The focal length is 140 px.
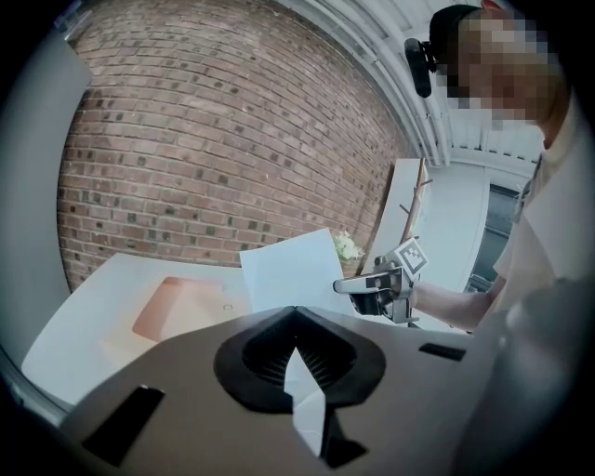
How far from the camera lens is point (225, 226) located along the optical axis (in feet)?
1.980

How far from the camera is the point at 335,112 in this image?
2.281 ft

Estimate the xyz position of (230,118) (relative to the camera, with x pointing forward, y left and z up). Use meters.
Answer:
(0.458, 0.281, 0.516)

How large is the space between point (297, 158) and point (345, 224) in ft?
1.981

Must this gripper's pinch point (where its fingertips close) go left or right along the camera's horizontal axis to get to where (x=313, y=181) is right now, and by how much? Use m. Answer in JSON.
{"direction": "right", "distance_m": 0.096}

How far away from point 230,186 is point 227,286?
0.424 metres

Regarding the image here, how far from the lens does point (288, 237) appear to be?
803 mm

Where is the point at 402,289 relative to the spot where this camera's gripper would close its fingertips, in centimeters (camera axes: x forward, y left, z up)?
(8.8, -17.3, -3.4)

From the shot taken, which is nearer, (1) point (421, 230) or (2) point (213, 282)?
(2) point (213, 282)

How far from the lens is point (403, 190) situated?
1056 millimetres

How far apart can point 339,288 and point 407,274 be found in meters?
0.126

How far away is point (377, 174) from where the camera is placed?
1.091m

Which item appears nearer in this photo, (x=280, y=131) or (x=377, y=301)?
(x=377, y=301)

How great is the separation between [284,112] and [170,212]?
27.76 inches

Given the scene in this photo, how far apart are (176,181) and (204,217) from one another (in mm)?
189

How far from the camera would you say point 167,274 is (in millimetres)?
424

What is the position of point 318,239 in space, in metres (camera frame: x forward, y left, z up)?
(0.282, -0.046, -0.001)

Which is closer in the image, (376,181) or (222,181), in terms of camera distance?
(222,181)

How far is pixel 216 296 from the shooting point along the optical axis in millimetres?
430

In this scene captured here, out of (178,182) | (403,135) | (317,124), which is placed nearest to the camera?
(178,182)

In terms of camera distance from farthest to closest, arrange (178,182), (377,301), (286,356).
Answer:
(178,182), (377,301), (286,356)

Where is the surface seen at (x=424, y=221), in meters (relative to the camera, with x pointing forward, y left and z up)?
(1.444, -1.672, 0.223)

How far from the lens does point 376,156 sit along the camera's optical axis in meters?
1.016

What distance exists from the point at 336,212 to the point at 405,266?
2.545 feet

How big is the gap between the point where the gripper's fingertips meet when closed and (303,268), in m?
0.150

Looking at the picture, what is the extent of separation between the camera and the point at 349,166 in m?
0.885

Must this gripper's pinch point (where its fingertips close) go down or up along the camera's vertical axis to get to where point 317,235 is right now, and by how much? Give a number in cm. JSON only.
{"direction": "up", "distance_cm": 6.0}
